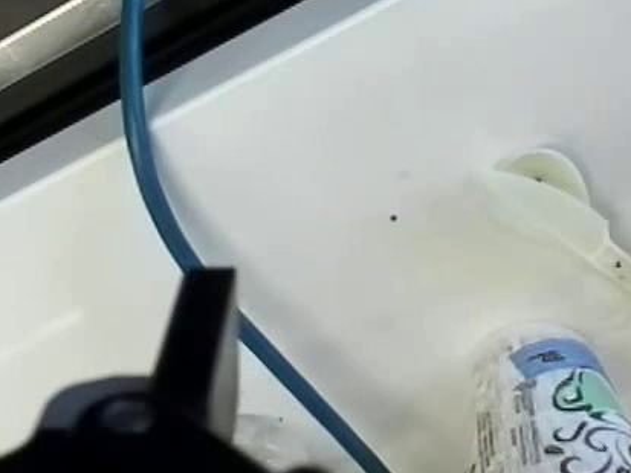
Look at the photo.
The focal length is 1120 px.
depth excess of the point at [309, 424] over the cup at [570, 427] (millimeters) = 94
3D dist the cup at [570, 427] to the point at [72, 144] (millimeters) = 222
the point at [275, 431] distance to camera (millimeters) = 514
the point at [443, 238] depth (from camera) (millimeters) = 460
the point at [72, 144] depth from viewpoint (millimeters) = 447
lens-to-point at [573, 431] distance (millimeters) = 421
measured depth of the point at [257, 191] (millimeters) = 445
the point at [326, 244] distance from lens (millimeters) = 460
